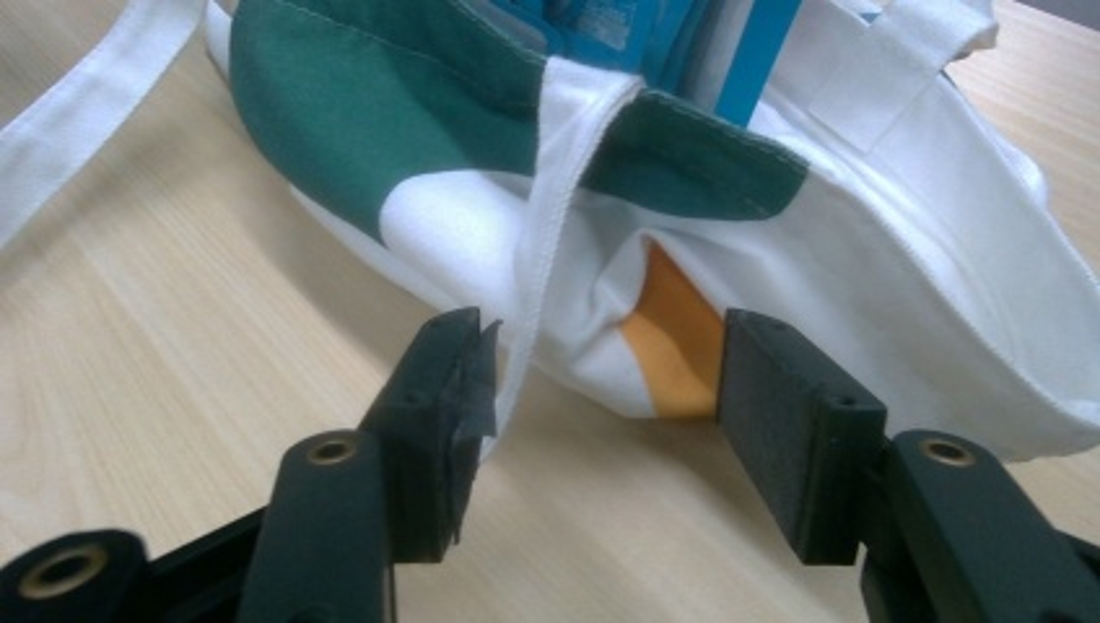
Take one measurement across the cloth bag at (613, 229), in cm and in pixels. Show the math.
Real span ≈ 21.9 cm
Endpoints: (330, 229), (1057, 229)
Apparent span = 1057 - 330 = 727 px
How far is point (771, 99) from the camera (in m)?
0.186
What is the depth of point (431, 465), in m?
0.071
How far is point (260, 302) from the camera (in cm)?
20.8
